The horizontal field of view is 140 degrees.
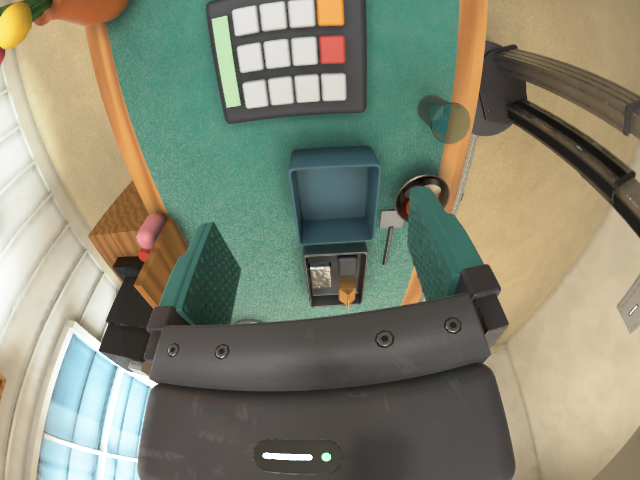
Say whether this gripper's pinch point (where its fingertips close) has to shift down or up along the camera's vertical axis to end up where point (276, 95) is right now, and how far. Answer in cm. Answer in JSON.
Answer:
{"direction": "up", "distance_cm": 21.6}

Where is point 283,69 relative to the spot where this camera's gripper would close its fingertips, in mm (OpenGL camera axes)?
(-53, 254, -205)

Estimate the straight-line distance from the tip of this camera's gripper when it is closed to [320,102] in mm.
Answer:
326

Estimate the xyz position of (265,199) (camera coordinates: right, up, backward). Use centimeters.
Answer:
(-11.2, 8.3, -52.6)

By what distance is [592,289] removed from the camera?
178.3 centimetres

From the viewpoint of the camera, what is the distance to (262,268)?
67.3 cm

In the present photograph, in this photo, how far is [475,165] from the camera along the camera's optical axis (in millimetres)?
1330

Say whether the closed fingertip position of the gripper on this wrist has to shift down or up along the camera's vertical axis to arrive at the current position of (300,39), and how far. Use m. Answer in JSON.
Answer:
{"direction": "up", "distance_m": 0.280}

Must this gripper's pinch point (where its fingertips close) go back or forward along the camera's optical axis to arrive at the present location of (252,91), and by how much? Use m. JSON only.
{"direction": "forward", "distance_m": 0.215}

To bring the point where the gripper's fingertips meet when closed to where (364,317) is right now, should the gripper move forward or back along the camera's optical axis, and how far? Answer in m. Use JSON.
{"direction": "back", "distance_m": 0.067}

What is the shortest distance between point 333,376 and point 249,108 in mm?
408

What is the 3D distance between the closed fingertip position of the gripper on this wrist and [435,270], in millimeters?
63

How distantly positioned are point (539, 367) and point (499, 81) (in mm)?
3915

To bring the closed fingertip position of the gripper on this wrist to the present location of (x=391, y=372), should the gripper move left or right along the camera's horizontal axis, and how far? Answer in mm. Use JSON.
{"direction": "right", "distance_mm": 19}

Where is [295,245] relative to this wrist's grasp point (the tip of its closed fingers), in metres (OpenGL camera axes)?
(-0.055, -0.016, -0.488)

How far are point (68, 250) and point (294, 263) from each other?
6.393 ft

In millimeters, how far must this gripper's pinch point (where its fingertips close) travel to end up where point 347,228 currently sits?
411

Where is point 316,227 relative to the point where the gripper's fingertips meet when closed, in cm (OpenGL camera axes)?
(-0.5, 2.3, -41.3)

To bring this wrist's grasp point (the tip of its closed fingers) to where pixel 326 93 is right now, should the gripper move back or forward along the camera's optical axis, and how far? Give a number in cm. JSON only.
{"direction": "forward", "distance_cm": 22.3}

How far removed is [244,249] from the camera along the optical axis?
2.046 feet
